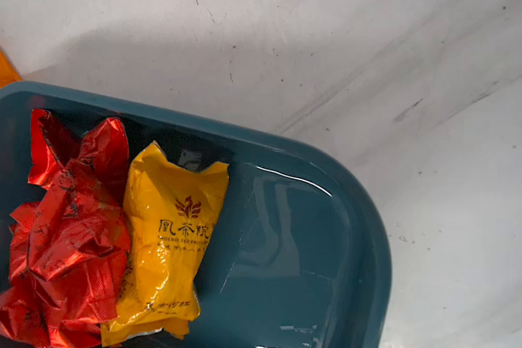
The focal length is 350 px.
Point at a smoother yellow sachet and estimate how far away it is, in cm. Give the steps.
Location: (171, 206)
Edge pixels: (144, 332), (180, 167)
Size in the image = sqrt((180 - 144)**2 + (332 - 167)**2) = 169 px
Real size ~ 9.0 cm
Depth = focal length * real size / size in the image = 350 * 9.0 / 169 = 18.6 cm
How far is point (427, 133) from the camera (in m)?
0.18
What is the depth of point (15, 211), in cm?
22.4
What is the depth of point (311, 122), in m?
0.20
